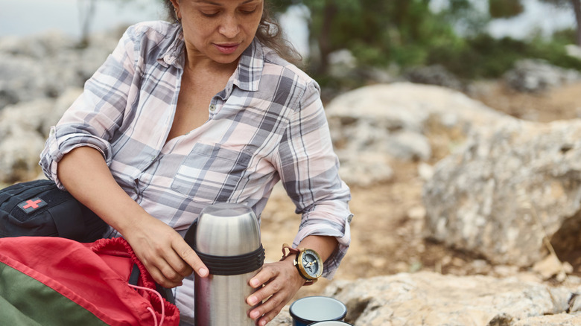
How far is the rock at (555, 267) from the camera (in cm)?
322.1
